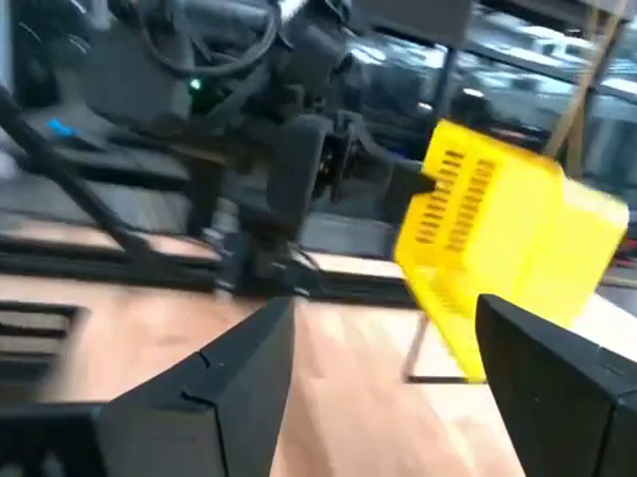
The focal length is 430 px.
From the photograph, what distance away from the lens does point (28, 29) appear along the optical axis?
2.241 meters

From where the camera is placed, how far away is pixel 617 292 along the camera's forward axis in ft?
11.358

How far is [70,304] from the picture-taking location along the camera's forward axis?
1.760ft

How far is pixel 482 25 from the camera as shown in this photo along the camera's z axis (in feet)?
11.410

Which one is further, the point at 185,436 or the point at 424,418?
the point at 424,418

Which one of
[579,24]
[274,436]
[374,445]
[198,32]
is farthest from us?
[579,24]

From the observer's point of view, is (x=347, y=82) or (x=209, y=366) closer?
(x=209, y=366)

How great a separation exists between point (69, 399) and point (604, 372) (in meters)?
0.444

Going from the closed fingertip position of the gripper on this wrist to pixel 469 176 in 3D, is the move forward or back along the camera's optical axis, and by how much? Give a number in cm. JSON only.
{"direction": "forward", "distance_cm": 22.2}

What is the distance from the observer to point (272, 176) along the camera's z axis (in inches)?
12.34

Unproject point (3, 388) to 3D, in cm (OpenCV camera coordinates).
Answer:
(-26.2, 12.6, 37.8)

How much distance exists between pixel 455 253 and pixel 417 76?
138.98 inches

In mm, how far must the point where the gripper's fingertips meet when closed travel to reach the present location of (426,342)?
540

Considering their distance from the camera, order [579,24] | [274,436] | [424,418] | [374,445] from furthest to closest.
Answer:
[579,24]
[424,418]
[374,445]
[274,436]

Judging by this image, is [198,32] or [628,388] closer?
[628,388]

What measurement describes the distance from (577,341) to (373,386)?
1.464 feet

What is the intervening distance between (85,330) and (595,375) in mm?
530

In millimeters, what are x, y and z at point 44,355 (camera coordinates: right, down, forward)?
(-245, 106, 404)

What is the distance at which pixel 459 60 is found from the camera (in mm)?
3548

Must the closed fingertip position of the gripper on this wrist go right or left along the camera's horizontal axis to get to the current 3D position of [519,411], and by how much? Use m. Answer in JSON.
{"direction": "right", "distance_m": 0.021}

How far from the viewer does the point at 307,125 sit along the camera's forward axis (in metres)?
0.301

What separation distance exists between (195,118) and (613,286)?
4.285 m

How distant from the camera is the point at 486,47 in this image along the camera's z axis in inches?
138.56

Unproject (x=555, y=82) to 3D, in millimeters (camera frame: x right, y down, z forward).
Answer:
(2071, -1363, 3613)

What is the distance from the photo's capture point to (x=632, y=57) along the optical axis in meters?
3.669

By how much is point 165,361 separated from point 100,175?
0.626 metres

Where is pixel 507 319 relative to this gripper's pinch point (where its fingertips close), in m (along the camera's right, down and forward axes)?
(0.020, -0.003, -0.022)
